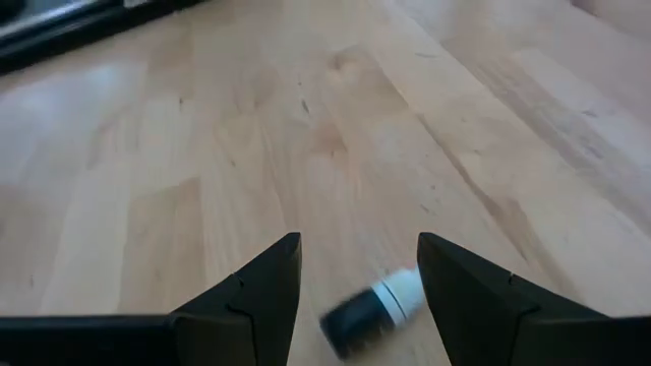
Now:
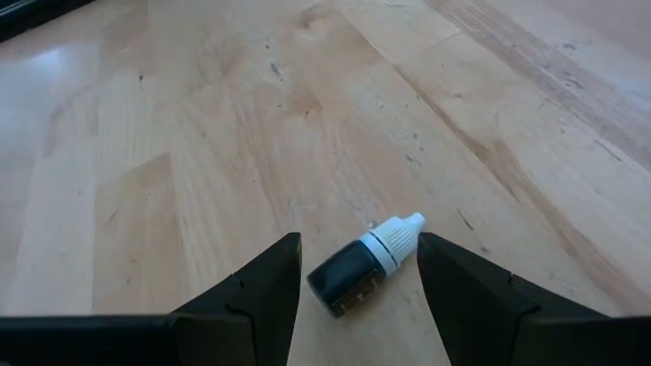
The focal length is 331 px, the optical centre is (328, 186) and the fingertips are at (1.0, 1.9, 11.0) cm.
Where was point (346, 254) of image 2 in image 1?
[357, 300]
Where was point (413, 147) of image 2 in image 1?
[430, 199]
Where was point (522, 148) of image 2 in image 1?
[536, 211]
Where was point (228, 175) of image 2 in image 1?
[252, 205]
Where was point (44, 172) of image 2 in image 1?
[86, 183]
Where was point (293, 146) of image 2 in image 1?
[316, 184]
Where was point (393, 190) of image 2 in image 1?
[407, 239]
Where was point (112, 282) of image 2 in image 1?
[137, 293]
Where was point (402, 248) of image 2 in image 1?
[410, 300]
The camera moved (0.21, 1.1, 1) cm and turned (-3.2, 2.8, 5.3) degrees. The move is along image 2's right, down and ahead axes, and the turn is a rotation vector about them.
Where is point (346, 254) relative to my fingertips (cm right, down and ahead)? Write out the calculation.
Same point in image 1: (357, 300)
Lens distortion: small
Without the rotation = (357, 300) rotated by (3.2, -2.8, -5.3) degrees = (350, 277)
Shift in y = 277 - 254 = 23 px
Pixels from centre = 277 - 186 = 91 px
Depth = (focal length · move down - pixels from centre · move ahead) / shift = (331 · 1.1 - 91 · 1) / 23 = (364.1 - 91) / 23 = 273.1 / 23 = 11.9 cm
Right of the camera = (x - centre x) · depth / focal length = (346 - 328) · 11.9 / 331 = 0.6 cm
Down from the camera = (y - centre y) · depth / focal length = (254 - 186) · 11.9 / 331 = 2.4 cm
Offset = (right, down, depth) - fingertips = (0.6, 2.4, 11.9) - (1.0, 1.9, 11.0) = (-0.4, 0.5, 0.9) cm
Between the fingers? maybe
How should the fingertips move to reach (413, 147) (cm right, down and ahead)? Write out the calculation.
Same point in image 1: (430, 199)
Lens distortion: small
Without the rotation = (430, 199) rotated by (3.2, -2.8, -5.3) degrees = (412, 172)
Shift in y = 172 - 147 = 25 px
Pixels from centre = 172 - 186 = -14 px
Depth = (focal length · move down - pixels from centre · move ahead) / shift = (331 · 1.1 - (-14) · 1) / 25 = (364.1 - (-14)) / 25 = 378.1 / 25 = 15.1 cm
Right of the camera = (x - centre x) · depth / focal length = (413 - 328) · 15.1 / 331 = 3.9 cm
Down from the camera = (y - centre y) · depth / focal length = (147 - 186) · 15.1 / 331 = -1.8 cm
Offset = (right, down, depth) - fingertips = (3.9, -1.8, 15.1) - (1.0, 1.9, 11.0) = (2.9, -3.7, 4.1) cm
Between the fingers? no
